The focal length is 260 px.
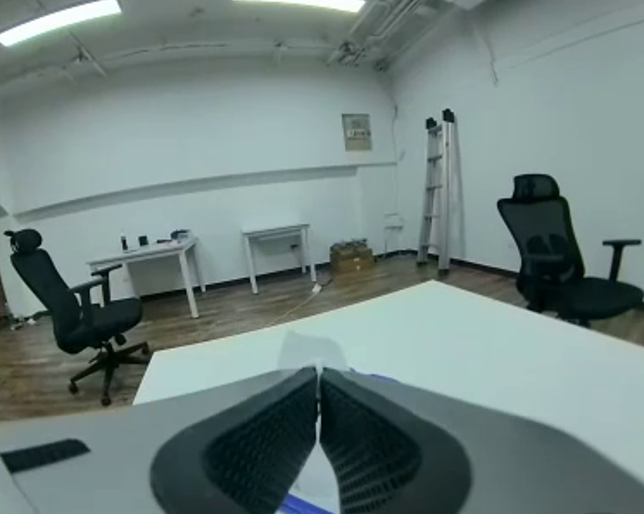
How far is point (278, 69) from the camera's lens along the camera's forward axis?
293.5cm

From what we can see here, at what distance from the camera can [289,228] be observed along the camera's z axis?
2951 millimetres

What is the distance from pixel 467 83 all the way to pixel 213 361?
331.3 cm

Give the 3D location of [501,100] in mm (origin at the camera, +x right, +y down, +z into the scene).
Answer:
(1767, -1513, 2007)

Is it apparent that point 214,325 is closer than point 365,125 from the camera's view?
Yes

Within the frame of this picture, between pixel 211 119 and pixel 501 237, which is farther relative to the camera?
pixel 211 119

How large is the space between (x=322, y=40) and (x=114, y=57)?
248.9 centimetres

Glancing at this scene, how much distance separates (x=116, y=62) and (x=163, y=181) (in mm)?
1643

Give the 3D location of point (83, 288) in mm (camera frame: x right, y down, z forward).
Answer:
(-1279, 186, 1110)

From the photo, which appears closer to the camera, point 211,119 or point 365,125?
point 211,119

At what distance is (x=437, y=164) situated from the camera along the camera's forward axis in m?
2.865

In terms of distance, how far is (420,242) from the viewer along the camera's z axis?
3.129 meters

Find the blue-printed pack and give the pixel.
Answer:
(304, 511)

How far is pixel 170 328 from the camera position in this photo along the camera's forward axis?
7.123ft

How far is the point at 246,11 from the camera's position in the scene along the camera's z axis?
2.136 meters

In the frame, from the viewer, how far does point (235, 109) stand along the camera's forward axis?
2.879m

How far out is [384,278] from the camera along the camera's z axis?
296.4 cm

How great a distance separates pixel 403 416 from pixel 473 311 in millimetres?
417
